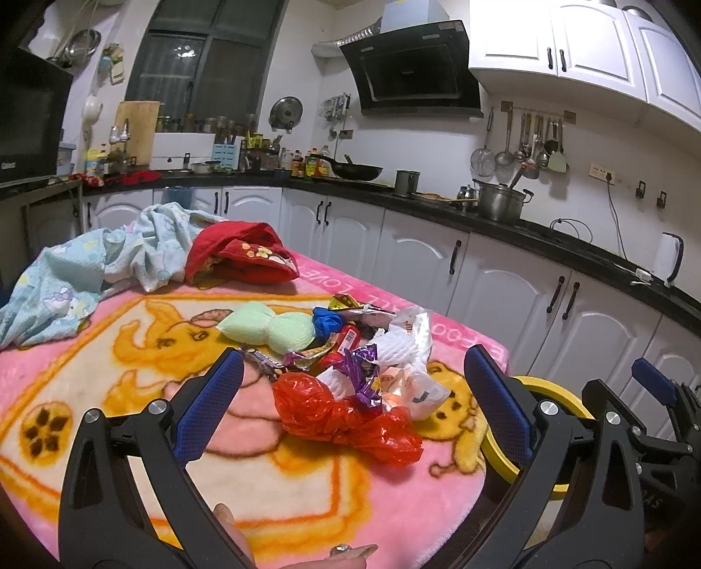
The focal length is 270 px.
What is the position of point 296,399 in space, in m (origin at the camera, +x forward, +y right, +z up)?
(0.199, -0.043, -0.098)

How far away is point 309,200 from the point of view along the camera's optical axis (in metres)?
1.481

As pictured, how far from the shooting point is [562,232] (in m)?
0.949

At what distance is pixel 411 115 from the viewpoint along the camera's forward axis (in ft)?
4.936

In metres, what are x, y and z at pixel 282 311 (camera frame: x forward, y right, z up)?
(0.445, -0.115, -0.056)

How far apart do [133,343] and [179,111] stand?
2.009 m

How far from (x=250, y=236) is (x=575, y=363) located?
1.023 m

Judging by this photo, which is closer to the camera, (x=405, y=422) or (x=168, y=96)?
(x=405, y=422)

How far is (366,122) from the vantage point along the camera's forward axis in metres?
1.770

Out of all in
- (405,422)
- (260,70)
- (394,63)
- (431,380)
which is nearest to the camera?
(405,422)

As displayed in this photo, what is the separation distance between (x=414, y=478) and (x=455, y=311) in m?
0.841

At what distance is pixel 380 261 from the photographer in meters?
1.184

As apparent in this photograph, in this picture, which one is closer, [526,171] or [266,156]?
[526,171]

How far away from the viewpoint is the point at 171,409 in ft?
0.204

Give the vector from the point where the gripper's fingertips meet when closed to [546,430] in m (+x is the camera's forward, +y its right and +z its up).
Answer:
(-0.077, 0.057, -0.010)

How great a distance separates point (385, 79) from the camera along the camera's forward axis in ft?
4.518

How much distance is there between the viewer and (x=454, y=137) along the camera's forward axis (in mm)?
1337

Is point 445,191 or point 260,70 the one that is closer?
point 445,191

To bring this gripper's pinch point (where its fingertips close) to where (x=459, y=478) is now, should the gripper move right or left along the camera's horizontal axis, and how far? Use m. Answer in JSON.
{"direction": "right", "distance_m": 0.104}

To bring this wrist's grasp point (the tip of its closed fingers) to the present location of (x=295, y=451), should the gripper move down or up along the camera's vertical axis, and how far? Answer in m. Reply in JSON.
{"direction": "down", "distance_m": 0.123}

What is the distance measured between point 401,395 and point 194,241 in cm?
44.4

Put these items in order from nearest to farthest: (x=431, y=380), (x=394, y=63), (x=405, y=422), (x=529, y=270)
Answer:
(x=405, y=422), (x=431, y=380), (x=529, y=270), (x=394, y=63)

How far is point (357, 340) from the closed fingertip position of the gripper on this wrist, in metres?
0.242

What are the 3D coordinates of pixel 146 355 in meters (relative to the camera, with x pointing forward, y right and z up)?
(0.263, -0.263, -0.099)

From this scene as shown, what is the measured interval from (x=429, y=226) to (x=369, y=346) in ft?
2.671

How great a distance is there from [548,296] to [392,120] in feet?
4.957

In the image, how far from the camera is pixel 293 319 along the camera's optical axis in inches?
14.20
